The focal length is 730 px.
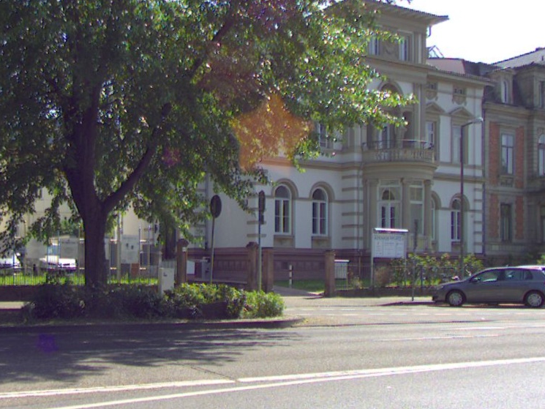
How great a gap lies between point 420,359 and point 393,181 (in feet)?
101

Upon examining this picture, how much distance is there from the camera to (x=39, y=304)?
599 inches

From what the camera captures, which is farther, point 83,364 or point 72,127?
point 72,127

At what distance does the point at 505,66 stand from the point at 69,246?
110 feet

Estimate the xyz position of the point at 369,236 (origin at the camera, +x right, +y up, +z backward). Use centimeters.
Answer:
(479, -164, -3984)

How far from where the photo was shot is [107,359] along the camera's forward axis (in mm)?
9977

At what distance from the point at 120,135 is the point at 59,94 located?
96.8 inches

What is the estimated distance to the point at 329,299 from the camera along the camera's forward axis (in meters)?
29.1

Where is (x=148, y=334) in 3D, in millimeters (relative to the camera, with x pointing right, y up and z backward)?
(-2380, -2404, -13837)

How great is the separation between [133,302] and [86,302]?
3.61 feet

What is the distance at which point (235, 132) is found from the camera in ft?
63.0

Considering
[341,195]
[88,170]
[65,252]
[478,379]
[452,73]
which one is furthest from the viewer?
[452,73]

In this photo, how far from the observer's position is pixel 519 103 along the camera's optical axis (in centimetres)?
4906

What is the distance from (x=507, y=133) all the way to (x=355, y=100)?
1358 inches

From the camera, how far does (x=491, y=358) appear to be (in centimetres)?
1118

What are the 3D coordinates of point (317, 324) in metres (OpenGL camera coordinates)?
(1.00, -2.71, -17.59)

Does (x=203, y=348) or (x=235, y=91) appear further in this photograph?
(x=235, y=91)

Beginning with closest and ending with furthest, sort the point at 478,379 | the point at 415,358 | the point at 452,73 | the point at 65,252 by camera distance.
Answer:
the point at 478,379
the point at 415,358
the point at 65,252
the point at 452,73

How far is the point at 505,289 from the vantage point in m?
28.9

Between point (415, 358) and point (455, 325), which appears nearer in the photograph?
point (415, 358)

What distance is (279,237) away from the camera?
37.6 metres

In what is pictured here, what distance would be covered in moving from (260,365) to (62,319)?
6.64 metres

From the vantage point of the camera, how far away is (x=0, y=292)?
22.1m
